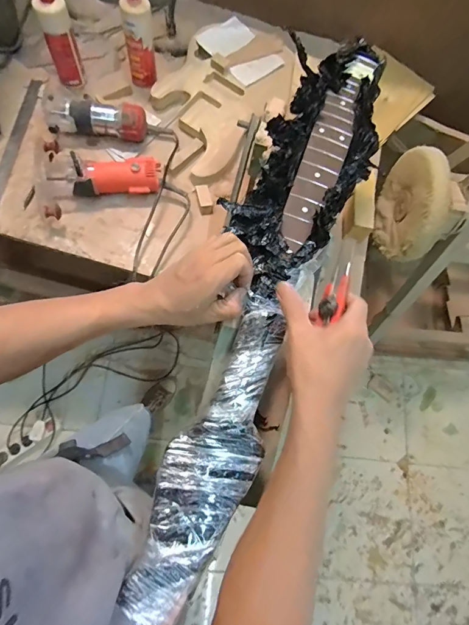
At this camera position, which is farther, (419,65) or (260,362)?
(419,65)

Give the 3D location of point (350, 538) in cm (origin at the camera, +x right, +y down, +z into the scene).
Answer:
(42.1, 81.9, 131.0)

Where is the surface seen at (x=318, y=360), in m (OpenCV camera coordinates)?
(0.081, 0.047, 0.348)

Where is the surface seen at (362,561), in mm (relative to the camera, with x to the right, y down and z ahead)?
(459, 892, 1290)

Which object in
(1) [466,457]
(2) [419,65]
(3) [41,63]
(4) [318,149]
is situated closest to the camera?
(4) [318,149]

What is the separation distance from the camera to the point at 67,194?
2.632ft

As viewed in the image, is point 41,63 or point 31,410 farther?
point 31,410

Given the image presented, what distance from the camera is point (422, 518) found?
1.340m

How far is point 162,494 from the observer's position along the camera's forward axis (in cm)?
36.5

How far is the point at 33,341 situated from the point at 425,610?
5.338ft

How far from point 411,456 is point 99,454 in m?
1.259

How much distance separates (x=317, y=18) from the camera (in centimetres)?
105.5

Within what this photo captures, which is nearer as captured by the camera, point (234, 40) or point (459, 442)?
point (234, 40)

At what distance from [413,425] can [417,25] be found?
4.472 ft

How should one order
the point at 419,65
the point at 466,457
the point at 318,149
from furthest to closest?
1. the point at 466,457
2. the point at 419,65
3. the point at 318,149

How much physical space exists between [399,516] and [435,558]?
0.182 metres

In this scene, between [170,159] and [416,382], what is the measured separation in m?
1.288

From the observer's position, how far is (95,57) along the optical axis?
0.948 m

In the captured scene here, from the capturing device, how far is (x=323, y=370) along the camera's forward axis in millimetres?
344

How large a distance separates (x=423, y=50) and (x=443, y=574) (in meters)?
1.753

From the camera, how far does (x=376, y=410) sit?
146.2 cm

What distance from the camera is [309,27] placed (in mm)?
1075

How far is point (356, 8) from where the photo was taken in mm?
1031
